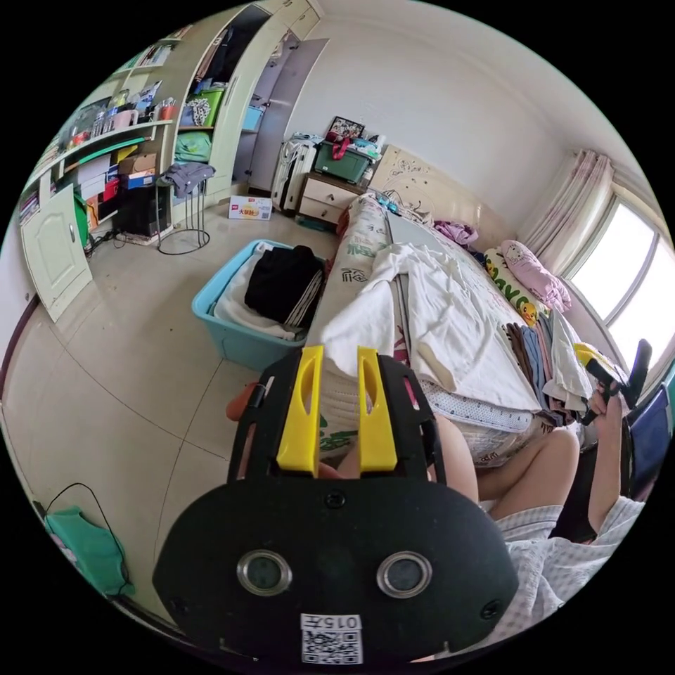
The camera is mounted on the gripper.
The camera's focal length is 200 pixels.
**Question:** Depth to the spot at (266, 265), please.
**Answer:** 27.6 inches

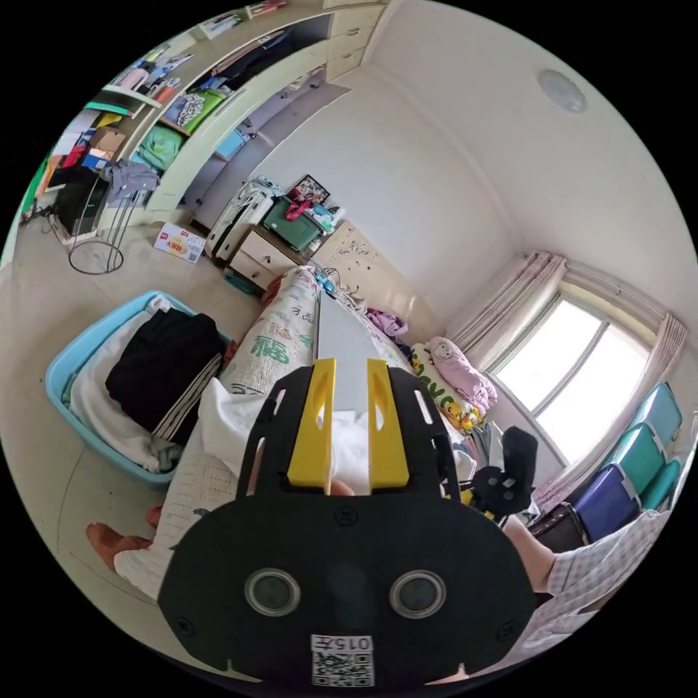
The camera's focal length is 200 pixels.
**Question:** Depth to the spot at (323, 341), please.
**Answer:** 26.7 inches

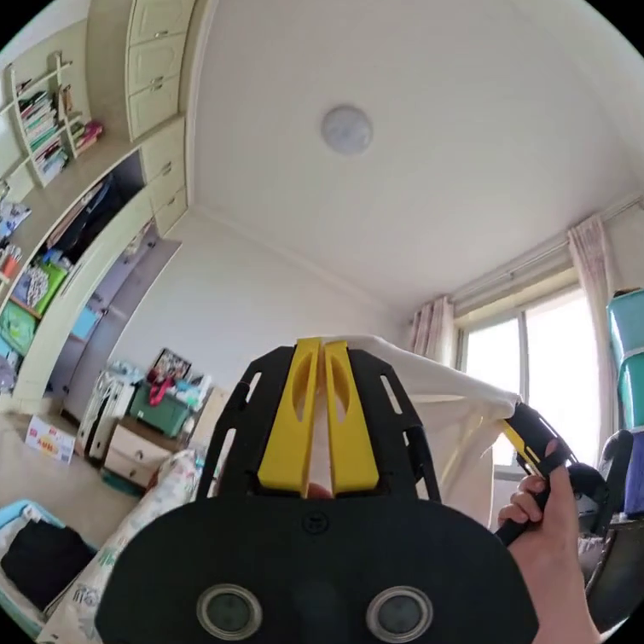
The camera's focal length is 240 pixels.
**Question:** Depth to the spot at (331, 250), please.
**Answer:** 113.4 inches

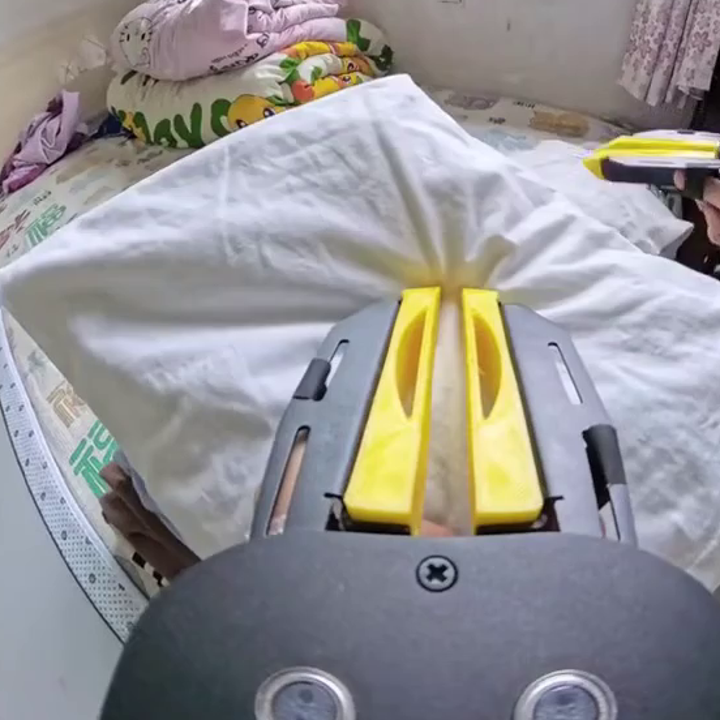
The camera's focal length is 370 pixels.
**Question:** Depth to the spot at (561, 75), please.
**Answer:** 33.6 inches

